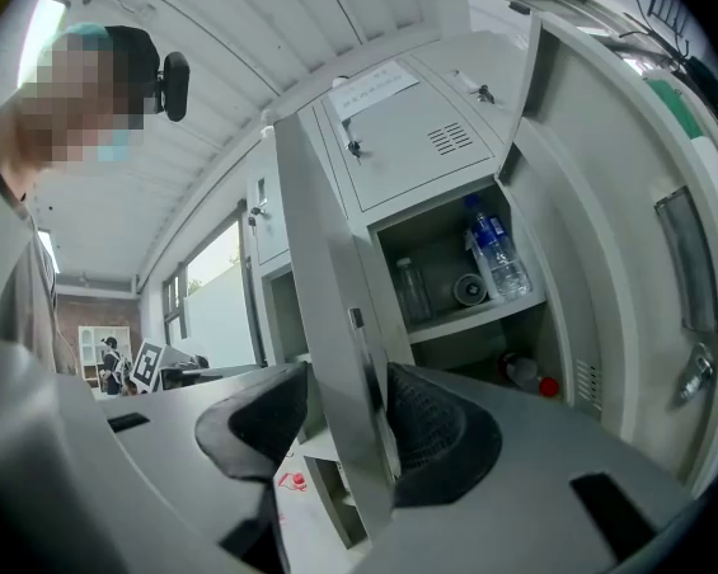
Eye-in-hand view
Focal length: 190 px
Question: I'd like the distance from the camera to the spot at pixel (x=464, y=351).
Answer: 22.6 inches

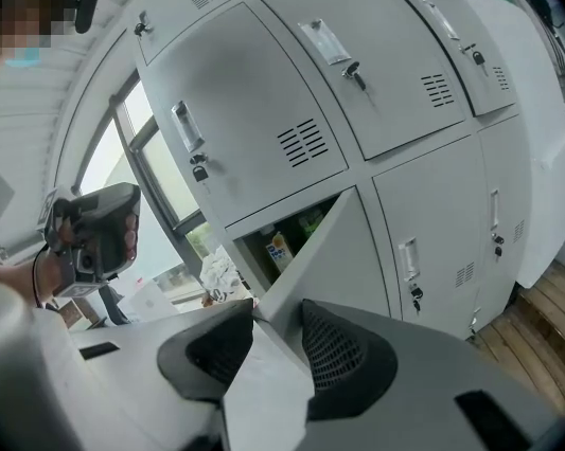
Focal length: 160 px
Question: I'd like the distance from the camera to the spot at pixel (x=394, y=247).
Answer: 11.2 inches

